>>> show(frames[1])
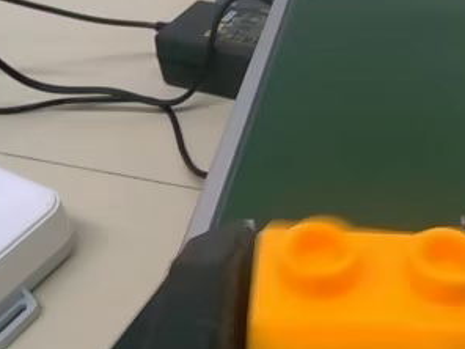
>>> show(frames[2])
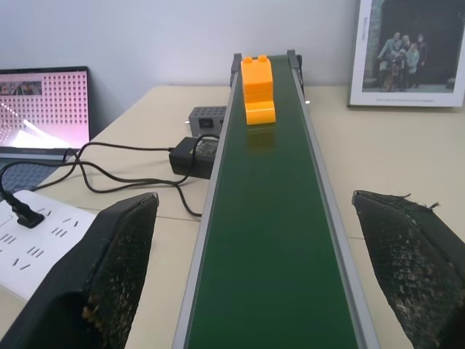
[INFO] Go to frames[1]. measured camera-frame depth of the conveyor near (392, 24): 10.1 inches
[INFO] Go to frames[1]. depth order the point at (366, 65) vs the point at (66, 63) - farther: The point at (66, 63)
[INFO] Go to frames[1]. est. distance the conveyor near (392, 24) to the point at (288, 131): 3.4 inches
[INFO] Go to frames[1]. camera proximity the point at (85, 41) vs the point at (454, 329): The point at (454, 329)
